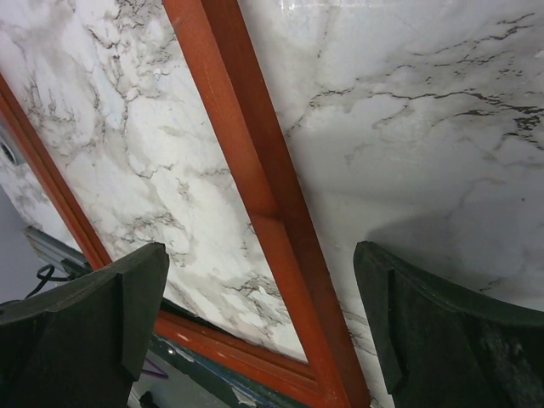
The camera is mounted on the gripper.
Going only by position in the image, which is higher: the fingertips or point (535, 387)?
The fingertips.

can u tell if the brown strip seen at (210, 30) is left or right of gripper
Left.

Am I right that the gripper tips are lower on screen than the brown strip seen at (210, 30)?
Yes.

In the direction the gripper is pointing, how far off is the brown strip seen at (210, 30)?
Approx. 50 mm.

